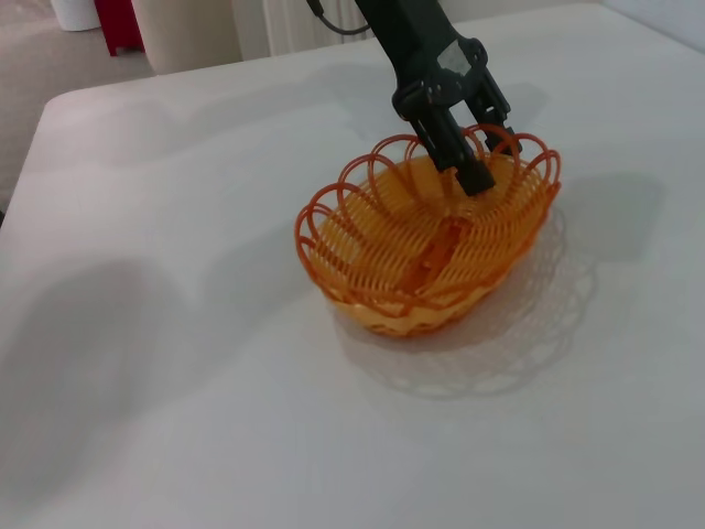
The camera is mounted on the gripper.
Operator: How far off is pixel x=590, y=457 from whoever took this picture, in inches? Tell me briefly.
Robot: Pixel x=590, y=457 sits 11 inches from the camera.
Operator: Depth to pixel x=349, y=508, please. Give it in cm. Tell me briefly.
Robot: From where the picture was taken, pixel x=349, y=508 is about 27 centimeters away.
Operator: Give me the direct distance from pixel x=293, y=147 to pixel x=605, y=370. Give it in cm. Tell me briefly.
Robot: Between pixel x=293, y=147 and pixel x=605, y=370, the distance is 31 centimeters.
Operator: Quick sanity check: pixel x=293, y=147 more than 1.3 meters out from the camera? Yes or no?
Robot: No.
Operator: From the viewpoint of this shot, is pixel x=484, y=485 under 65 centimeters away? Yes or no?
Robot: Yes.
